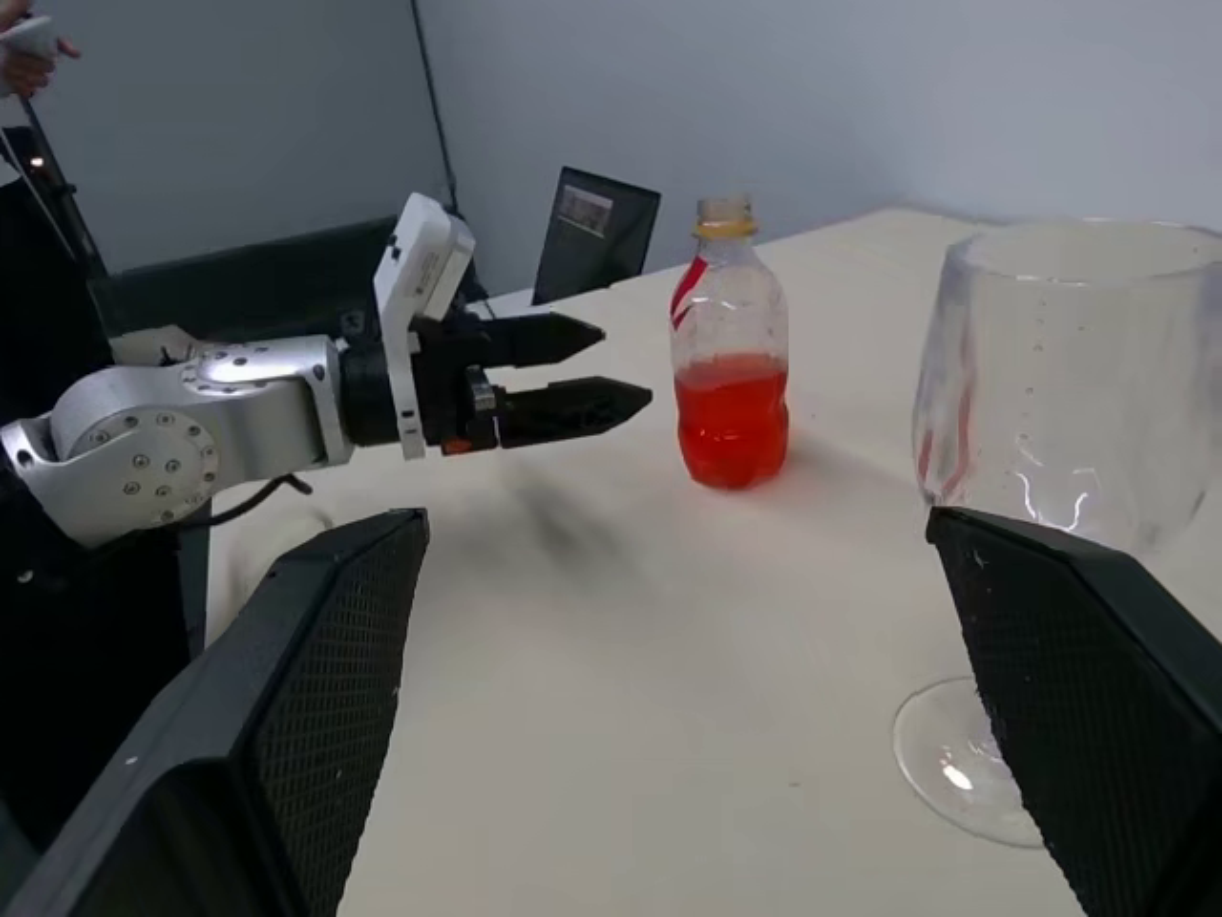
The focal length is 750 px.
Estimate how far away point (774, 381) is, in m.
0.406
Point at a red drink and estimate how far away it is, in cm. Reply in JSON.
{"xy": [732, 396], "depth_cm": 39.6}
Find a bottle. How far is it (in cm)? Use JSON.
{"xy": [728, 306], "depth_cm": 37.4}
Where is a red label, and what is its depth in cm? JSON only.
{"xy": [697, 268], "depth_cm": 38.3}
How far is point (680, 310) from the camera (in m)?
0.385
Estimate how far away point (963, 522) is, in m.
0.095
